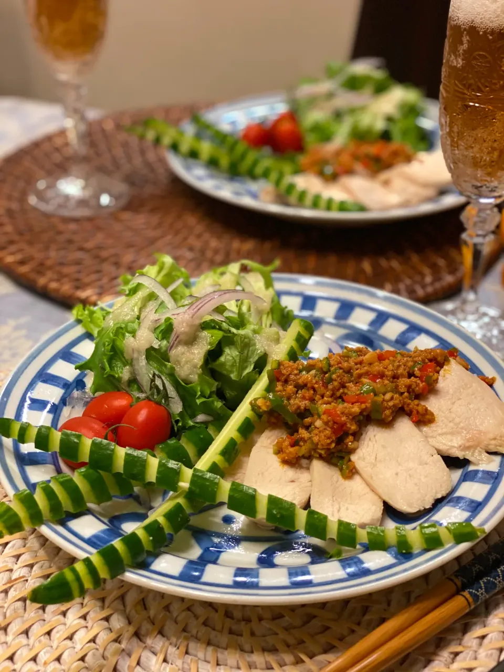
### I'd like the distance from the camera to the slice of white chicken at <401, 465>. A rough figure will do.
46 cm

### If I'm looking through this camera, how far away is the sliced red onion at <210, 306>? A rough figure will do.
51 cm

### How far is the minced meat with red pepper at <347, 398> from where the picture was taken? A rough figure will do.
47 cm

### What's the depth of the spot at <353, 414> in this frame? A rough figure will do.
47 cm

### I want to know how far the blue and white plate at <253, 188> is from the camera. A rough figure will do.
80 cm

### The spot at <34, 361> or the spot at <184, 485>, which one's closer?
The spot at <184, 485>

